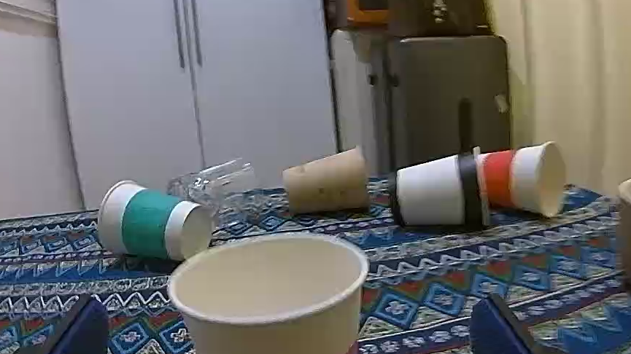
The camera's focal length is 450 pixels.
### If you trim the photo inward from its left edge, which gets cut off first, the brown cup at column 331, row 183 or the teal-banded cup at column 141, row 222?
The teal-banded cup.

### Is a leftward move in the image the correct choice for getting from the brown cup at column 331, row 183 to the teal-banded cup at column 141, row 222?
Yes.

